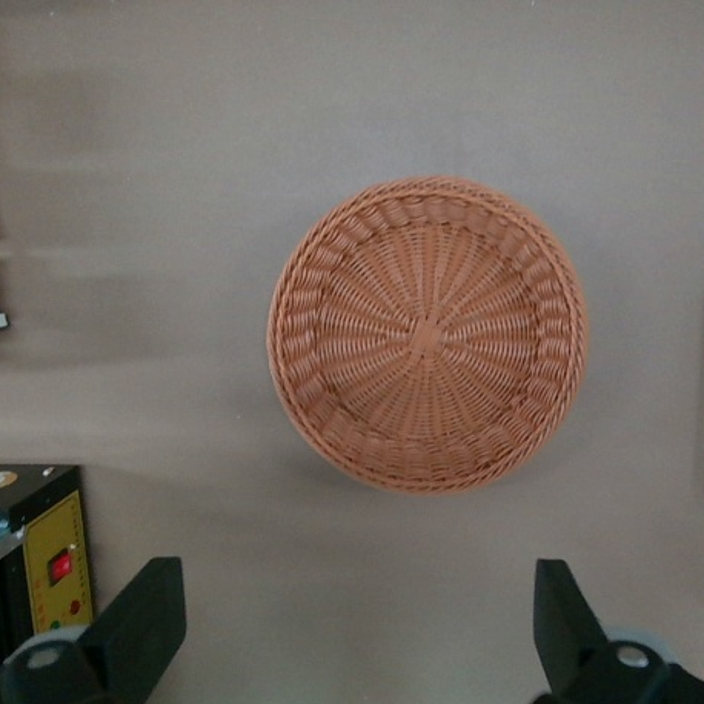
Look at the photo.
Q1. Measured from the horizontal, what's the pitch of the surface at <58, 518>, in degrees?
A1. 89

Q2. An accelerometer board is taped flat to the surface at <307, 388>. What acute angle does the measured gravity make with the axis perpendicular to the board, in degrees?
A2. 57

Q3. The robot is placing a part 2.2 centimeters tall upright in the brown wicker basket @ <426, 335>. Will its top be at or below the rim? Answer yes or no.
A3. yes

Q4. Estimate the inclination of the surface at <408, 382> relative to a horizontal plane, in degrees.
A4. 0

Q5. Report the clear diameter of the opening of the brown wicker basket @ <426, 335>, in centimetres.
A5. 27.4

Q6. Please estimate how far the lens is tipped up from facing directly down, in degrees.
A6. 10

